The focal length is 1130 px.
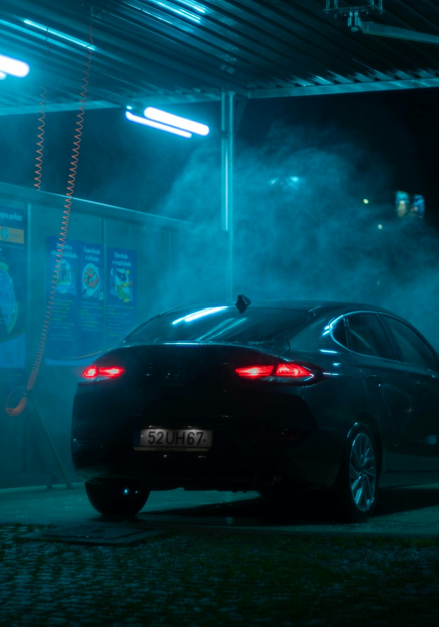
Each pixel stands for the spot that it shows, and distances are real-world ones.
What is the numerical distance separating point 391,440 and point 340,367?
864 millimetres

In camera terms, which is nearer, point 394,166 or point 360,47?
point 360,47

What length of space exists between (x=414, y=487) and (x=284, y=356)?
4.17 metres

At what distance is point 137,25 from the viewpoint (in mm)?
10805

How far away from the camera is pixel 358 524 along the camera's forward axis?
7133 mm

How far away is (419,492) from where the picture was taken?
32.5ft

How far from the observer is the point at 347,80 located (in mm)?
12469

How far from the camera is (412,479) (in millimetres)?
8156

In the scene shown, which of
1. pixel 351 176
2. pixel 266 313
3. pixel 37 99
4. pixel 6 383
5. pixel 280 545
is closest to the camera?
pixel 280 545

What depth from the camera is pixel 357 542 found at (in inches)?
244

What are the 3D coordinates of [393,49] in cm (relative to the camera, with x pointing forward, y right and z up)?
(1145, 176, 267)

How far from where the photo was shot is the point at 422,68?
39.4ft

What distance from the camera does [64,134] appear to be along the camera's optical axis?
18969 millimetres

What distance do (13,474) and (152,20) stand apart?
4.41 meters

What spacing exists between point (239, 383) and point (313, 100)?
2553cm

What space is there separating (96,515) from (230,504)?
4.31 ft

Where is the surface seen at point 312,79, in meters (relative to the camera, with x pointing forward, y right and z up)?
(12.48, 1.02, 2.58)

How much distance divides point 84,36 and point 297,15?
2.16 m

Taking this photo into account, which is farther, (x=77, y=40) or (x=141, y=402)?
(x=77, y=40)

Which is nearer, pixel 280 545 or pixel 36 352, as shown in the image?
pixel 280 545

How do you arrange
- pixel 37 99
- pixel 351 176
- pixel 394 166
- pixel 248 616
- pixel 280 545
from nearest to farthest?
pixel 248 616 < pixel 280 545 < pixel 37 99 < pixel 351 176 < pixel 394 166

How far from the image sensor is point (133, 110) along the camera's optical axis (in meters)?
12.2

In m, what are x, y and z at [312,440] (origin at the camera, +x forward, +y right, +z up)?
(6.75, 0.55, -0.75)
